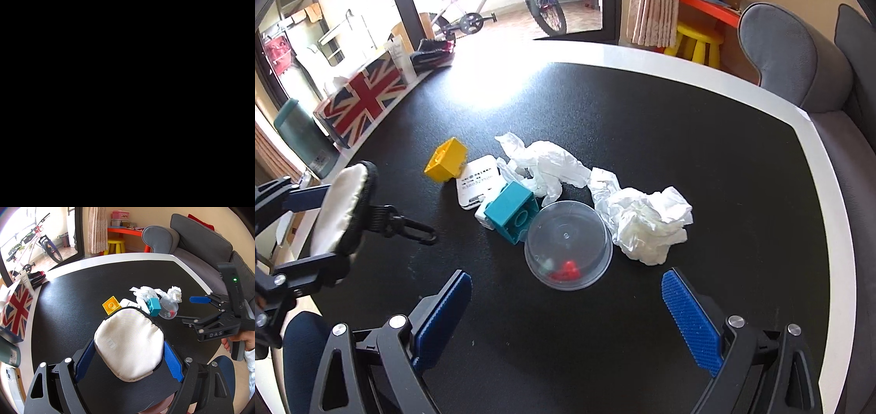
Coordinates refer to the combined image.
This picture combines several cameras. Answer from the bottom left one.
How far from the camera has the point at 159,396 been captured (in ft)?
0.428

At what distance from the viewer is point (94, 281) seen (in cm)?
27.6

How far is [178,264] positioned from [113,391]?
1.929 feet

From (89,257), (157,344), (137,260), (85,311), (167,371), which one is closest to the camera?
(157,344)

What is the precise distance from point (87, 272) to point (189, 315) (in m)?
0.361

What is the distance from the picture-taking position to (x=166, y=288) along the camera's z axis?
292mm

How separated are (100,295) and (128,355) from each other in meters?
0.190

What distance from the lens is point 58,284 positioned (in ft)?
0.860

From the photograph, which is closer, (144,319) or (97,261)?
(144,319)

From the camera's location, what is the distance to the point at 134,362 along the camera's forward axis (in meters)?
0.096

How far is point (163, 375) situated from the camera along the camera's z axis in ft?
0.510

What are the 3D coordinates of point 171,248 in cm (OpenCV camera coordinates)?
(30.5, -46.9, 52.7)

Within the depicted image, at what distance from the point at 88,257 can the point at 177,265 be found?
4.222 feet

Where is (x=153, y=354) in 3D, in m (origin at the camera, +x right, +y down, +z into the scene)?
(0.027, 0.043, 0.100)

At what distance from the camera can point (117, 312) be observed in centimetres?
12.0

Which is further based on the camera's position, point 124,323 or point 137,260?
point 137,260

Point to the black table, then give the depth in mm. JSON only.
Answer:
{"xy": [71, 305], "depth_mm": 220}

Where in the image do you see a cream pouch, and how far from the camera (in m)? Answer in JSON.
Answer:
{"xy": [129, 343], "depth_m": 0.106}

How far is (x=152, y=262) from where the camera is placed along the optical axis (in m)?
0.384
